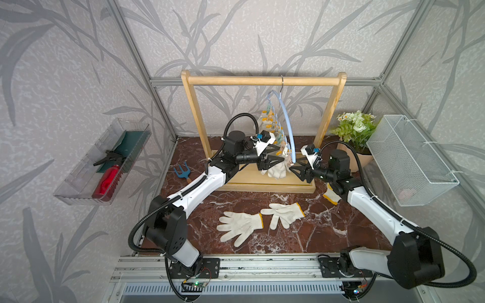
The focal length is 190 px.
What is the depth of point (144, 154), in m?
0.96
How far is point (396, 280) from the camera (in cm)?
44.2
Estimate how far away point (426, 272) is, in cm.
41.4
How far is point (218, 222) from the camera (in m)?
0.87
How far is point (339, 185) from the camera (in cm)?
62.1
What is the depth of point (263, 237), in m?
0.83
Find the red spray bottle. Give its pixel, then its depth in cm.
(106, 184), 60.1 cm
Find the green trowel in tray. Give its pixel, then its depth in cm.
(129, 143), 77.1 cm
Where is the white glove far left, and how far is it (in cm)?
(242, 225), 85.5 cm
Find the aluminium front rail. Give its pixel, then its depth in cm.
(262, 268), 76.4 cm
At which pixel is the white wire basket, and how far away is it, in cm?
(412, 169), 64.8 cm
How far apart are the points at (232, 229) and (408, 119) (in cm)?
89.6
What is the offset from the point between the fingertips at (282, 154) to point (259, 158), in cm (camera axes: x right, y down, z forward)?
-8.9, 1.3, -5.6
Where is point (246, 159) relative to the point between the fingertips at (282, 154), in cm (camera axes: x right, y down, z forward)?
-13.4, 1.9, -5.3
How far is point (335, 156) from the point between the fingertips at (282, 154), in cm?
19.1
